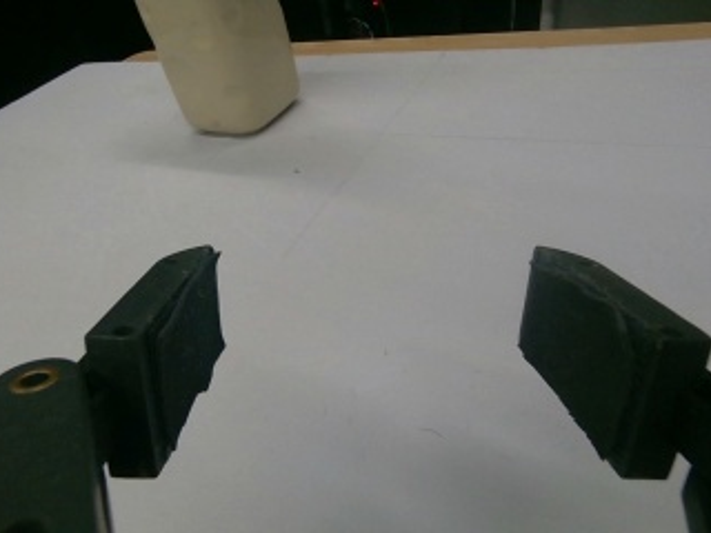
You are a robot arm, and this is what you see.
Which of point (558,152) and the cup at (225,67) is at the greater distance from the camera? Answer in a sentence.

Of point (558,152) and the cup at (225,67), the more distant from the viewpoint is the cup at (225,67).

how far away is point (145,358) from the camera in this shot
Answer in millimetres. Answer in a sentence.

The camera is separated from point (145,358) by 68 mm.

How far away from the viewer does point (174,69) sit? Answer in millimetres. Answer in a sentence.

From the lens, point (174,69) is about 350 mm away.

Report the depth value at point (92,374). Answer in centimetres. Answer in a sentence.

From the lens, point (92,374) is about 6.8 cm away.

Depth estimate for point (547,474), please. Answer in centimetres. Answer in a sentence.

The camera is separated from point (547,474) by 15.4 cm.

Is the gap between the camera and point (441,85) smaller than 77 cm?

Yep

